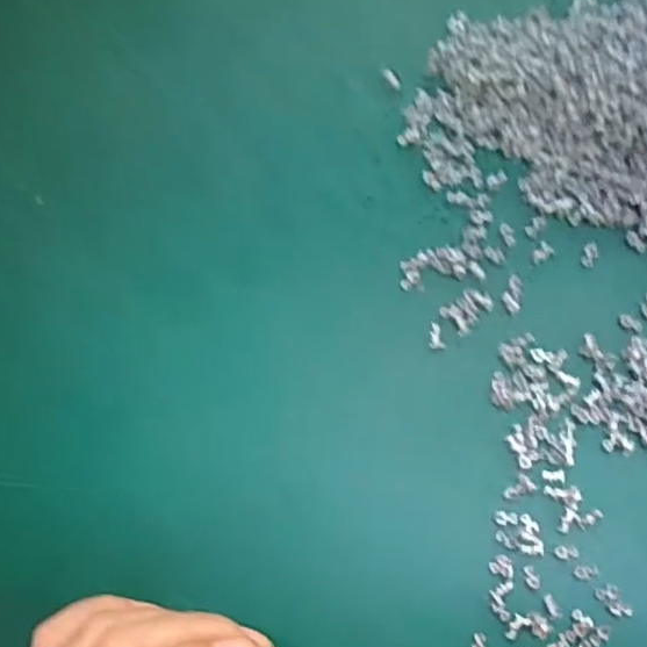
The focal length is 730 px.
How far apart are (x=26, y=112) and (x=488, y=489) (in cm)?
25.2

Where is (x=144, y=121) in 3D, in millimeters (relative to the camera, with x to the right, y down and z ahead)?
(-70, -77, 342)

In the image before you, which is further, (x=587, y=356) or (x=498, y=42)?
(x=498, y=42)

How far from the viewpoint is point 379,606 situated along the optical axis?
0.248 m

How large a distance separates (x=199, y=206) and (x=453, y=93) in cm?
11.0

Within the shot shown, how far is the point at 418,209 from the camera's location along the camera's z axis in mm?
299

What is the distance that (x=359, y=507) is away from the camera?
26.4 cm

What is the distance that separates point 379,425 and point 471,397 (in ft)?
0.118

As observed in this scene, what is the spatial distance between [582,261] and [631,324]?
0.031 m

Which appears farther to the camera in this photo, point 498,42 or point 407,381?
point 498,42

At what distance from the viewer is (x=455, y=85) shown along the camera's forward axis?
0.310 metres

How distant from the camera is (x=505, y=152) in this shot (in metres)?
0.297

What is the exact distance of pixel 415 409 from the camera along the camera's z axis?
0.272 metres

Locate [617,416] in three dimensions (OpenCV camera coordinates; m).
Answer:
(0.106, 0.033, 0.250)

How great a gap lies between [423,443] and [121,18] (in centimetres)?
22.6

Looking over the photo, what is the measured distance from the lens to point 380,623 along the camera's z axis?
0.807 feet

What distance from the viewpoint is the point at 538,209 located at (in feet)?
0.938

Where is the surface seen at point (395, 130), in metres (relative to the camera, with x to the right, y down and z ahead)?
(0.031, -0.072, 0.311)

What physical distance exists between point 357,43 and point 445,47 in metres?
0.037

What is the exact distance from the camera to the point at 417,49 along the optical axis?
32.2cm
